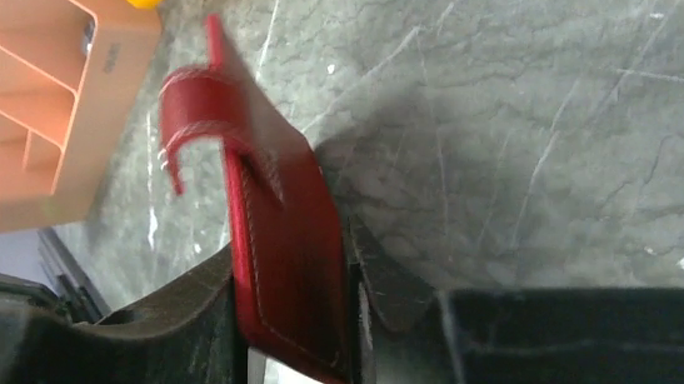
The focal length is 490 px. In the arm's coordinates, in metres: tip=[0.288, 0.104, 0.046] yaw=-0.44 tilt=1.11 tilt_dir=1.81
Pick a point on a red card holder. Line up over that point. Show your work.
Red card holder: pixel (290, 292)
Spot straight below the gripper: (316, 218)
Offset right in the image ~ 0.025 m, ignoring height (the point only appears left of the landing spot because of the viewpoint)
Offset up in the image ~ -0.009 m
Image right, in the arm's axes = (cos(yaw), sin(yaw)) = (cos(-0.44), sin(-0.44)) = (0.905, -0.426)
Image up, in the arm's axes = (-sin(yaw), cos(yaw)) = (0.426, 0.905)
Move = offset right * image right + offset up * image up = 0.025 * (0.905, -0.426) + (-0.009) * (0.426, 0.905) = (0.019, -0.019) m
New position = tip + move = (0.288, 0.104) + (0.019, -0.019) = (0.307, 0.085) m
Length of the move = sqrt(0.019**2 + (-0.019)**2) = 0.027 m
Lined up to begin with (within 0.02 m)? 0.027 >= 0.02, so no
